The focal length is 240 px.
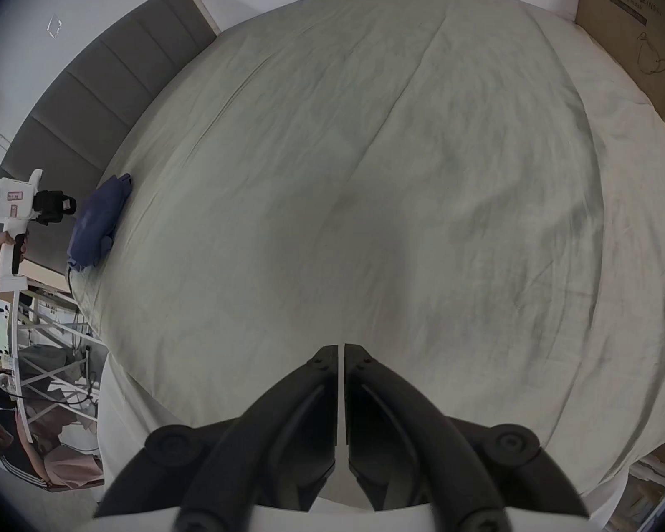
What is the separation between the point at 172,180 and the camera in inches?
10.60

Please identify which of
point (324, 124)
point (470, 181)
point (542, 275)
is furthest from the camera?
point (324, 124)

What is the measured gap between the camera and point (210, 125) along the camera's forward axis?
284mm

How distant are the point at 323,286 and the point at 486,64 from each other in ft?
1.128

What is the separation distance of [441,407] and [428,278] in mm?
88

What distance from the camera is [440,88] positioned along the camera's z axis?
19.3 cm

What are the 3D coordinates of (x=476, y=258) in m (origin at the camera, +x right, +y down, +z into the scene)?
(0.099, -0.004, 0.145)

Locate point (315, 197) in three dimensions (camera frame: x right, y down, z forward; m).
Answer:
(-0.014, -0.057, 0.192)

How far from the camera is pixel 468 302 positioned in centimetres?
13.9

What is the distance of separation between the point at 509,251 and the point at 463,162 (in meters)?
0.083

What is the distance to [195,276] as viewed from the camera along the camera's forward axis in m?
0.207

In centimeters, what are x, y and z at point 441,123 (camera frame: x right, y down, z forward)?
(10.2, -13.2, 18.0)

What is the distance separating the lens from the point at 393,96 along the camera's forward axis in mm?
204

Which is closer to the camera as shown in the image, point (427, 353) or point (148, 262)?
point (427, 353)

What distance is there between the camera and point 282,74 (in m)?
0.277

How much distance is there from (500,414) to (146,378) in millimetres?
332

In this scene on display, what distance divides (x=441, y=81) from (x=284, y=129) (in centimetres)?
19.1

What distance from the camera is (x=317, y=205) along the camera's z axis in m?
0.189

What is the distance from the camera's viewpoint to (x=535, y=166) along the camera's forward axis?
0.474 ft

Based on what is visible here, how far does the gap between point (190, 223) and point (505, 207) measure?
0.986 feet

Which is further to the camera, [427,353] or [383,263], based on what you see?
[383,263]

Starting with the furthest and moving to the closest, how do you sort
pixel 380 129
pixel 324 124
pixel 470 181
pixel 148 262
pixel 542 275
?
pixel 148 262 → pixel 324 124 → pixel 380 129 → pixel 470 181 → pixel 542 275

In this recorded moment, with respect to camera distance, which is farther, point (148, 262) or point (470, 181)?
point (148, 262)
